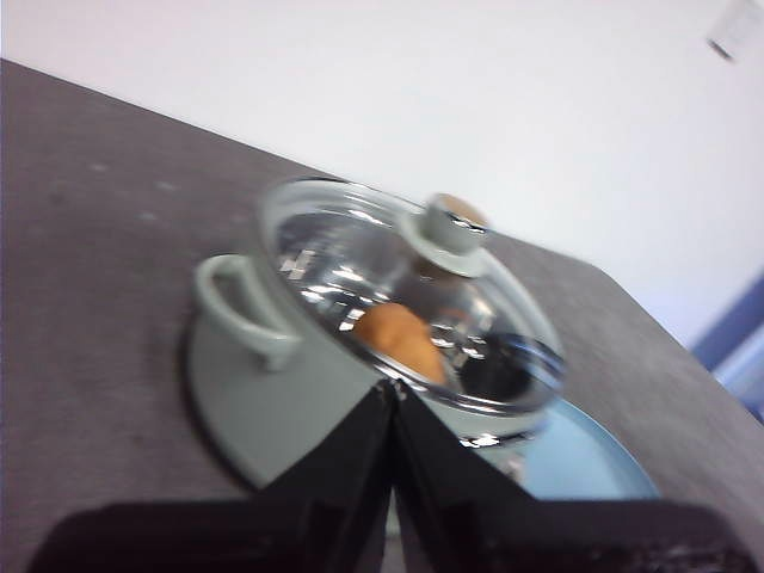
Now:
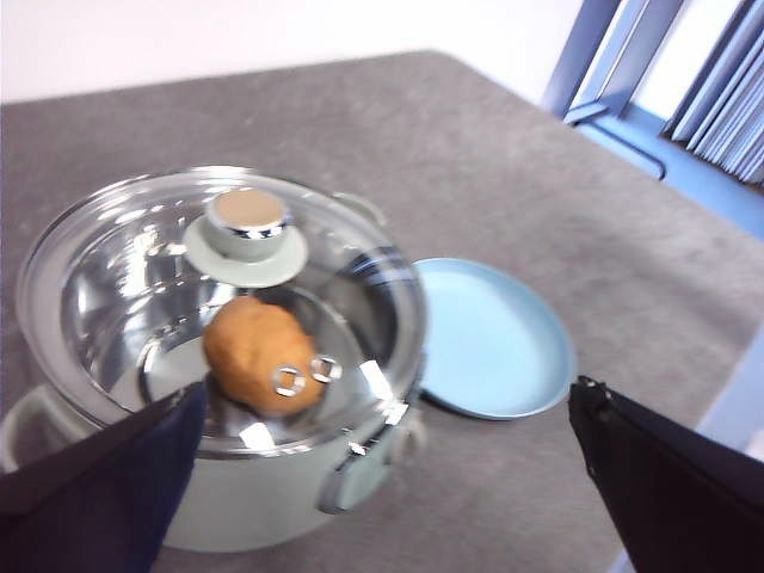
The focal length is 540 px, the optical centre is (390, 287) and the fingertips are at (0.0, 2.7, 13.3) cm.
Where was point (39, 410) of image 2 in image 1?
[233, 275]
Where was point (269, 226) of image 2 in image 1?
[477, 225]
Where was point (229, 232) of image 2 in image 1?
[445, 214]
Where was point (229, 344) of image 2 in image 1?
[379, 325]
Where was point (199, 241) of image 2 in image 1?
[411, 221]
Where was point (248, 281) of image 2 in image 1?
[438, 259]
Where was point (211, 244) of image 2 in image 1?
[422, 222]
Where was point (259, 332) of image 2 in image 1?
[406, 329]
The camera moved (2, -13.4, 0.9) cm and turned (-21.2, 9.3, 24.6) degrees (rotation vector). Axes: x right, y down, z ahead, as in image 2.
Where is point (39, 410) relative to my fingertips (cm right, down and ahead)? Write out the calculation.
Match in image 1: (233, 275)
Lens distortion: small
Without the rotation = (233, 275) rotated by (21.2, -9.3, -24.6) degrees = (87, 161)
Parallax in y = 161 - 410 = -249 px
Pixels from centre = 161 - 287 = -126 px
Depth = (focal length × move down - pixels from centre × move ahead) / parallax = (540 × (-13.4) - (-126) × 0.9) / (-249) = (-7236 - (-113.4)) / (-249) = -7122.6 / (-249) = 28.6 cm
Right of the camera ≈ -18.4 cm
Down from the camera ≈ 6.5 cm
Offset = (right, down, depth) - fingertips = (-18.4, 6.5, 28.6) - (0.0, 2.7, 13.3) = (-18.4, 3.8, 15.3) cm
Between the fingers? no
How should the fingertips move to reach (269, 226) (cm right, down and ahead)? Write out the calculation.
Match in image 1: (477, 225)
Lens distortion: small
Without the rotation = (477, 225) rotated by (21.2, -9.3, -24.6) degrees = (312, -6)
Parallax in y = -6 - 226 = -232 px
Pixels from centre = -6 - 287 = -293 px
Depth = (focal length × move down - pixels from centre × move ahead) / parallax = (540 × (-13.4) - (-293) × 0.9) / (-232) = (-7236 - (-263.7)) / (-232) = -6972.3 / (-232) = 30.1 cm
Right of the camera = (x - centre x) × depth / focal length = (269 - 390) × 30.1 / 540 = -6.7 cm
Down from the camera = (y - centre y) × depth / focal length = (226 - 287) × 30.1 / 540 = -3.4 cm
Offset = (right, down, depth) - fingertips = (-6.7, -3.4, 30.1) - (0.0, 2.7, 13.3) = (-6.7, -6.1, 16.8) cm
Between the fingers? no
